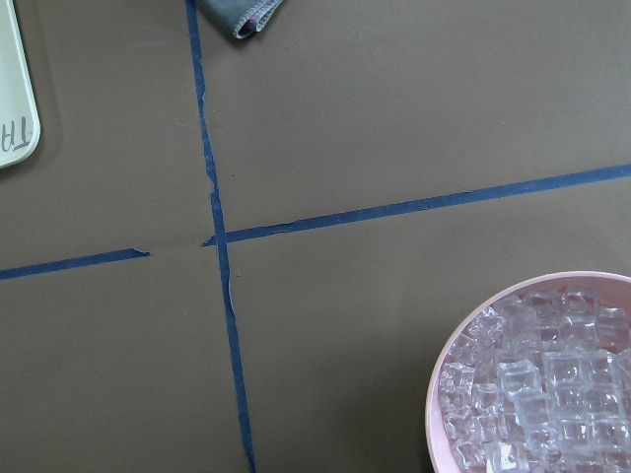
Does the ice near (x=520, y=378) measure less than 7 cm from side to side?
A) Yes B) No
A
